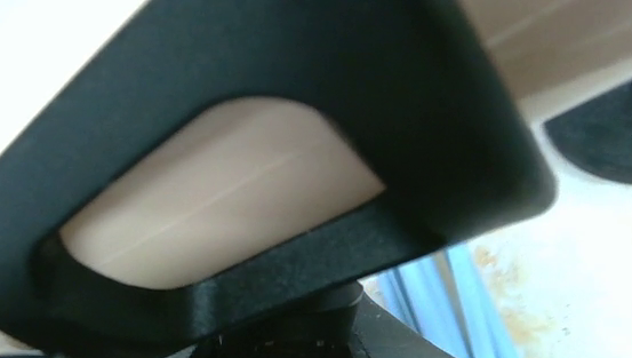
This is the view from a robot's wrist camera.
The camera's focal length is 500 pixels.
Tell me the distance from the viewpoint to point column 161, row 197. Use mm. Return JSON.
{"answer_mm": 63}
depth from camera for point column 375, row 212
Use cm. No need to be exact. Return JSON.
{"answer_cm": 6}
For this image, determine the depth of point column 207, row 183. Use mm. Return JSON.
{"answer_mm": 62}
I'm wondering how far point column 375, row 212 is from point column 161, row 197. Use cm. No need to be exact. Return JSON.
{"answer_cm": 3}
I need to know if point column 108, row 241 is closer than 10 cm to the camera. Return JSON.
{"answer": true}
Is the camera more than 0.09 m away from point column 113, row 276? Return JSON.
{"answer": false}
